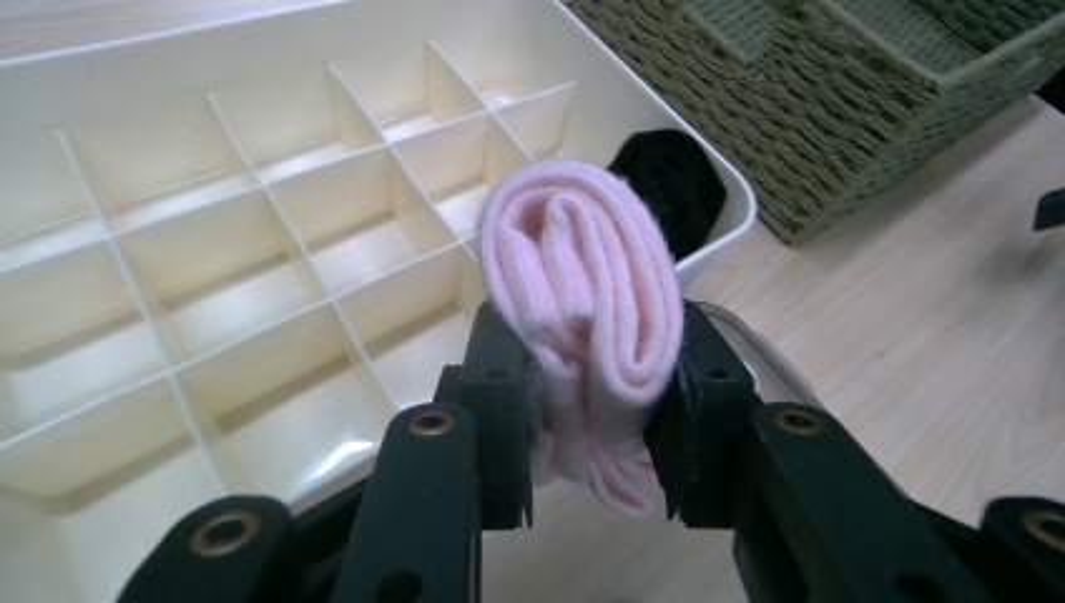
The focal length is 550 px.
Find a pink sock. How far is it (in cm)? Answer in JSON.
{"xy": [573, 252], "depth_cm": 9.2}
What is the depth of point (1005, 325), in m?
0.340
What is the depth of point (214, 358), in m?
0.187
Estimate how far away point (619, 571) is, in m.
0.221
